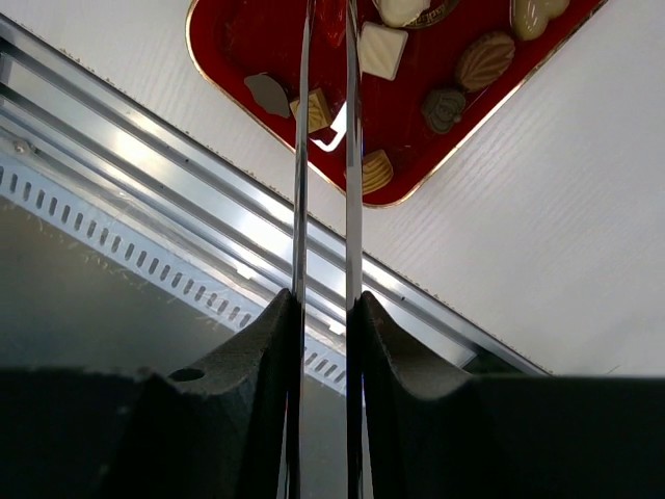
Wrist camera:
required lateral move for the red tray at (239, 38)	left
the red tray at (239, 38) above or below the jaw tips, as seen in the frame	above
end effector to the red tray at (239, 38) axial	17.1 cm
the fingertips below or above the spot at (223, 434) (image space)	above
